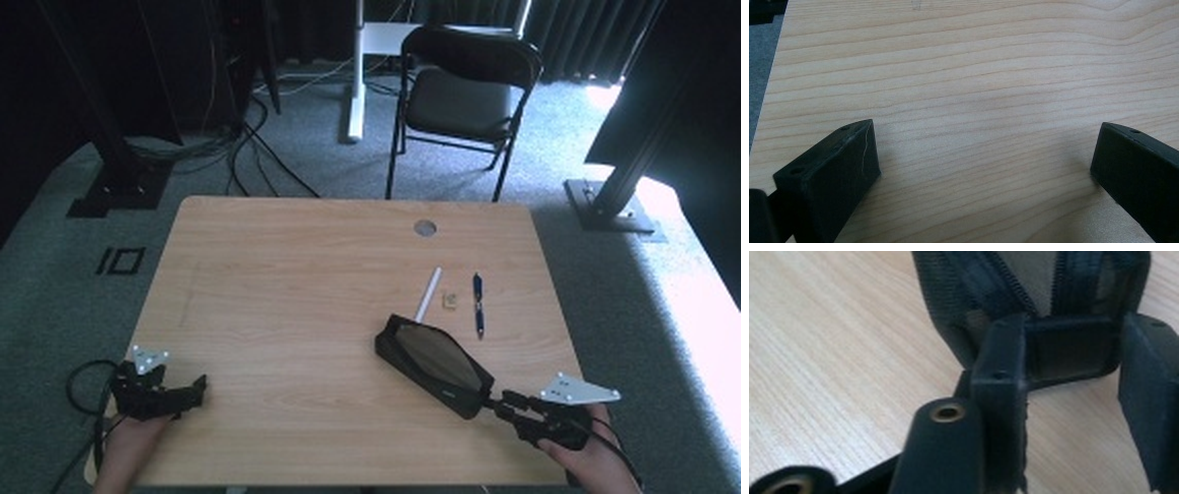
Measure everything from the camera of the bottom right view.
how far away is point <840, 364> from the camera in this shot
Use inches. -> 7.9in
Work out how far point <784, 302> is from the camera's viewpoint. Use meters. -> 0.231m
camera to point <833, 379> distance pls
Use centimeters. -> 19.8cm
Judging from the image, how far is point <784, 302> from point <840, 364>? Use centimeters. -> 5.8cm
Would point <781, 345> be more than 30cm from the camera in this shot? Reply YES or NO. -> NO
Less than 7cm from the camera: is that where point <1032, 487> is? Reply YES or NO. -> NO
